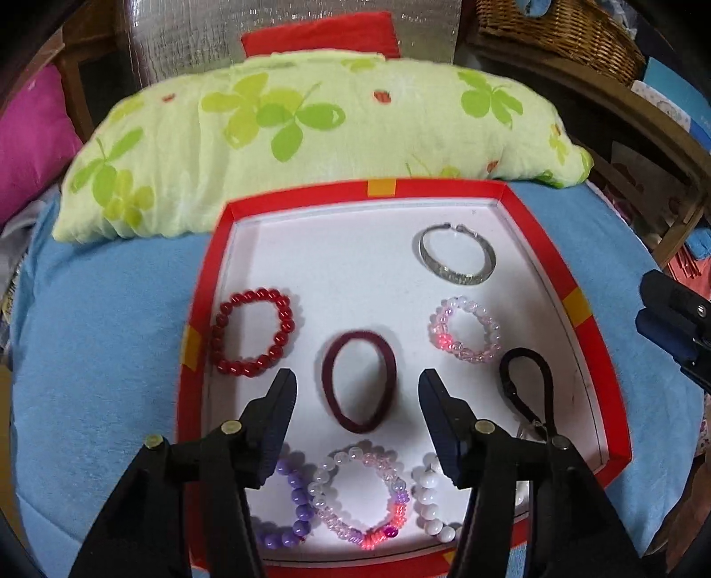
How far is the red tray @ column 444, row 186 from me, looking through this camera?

22.3 centimetres

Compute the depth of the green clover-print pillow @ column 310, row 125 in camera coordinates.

21.6 centimetres

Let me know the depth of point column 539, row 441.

12.1 centimetres

